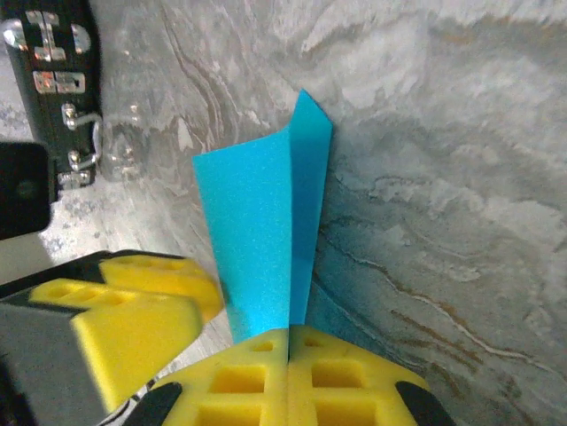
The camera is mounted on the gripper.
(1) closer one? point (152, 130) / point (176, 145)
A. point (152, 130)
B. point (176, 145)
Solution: B
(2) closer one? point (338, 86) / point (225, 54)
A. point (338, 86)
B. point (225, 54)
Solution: A
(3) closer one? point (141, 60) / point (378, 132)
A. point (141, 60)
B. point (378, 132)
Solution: B
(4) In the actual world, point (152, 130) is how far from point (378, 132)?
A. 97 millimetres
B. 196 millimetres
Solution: B
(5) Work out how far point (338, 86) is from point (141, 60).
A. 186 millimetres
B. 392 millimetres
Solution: A
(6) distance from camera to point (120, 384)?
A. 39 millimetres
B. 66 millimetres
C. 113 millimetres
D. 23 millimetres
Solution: C
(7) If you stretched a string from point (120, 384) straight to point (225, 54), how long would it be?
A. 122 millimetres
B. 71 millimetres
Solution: A
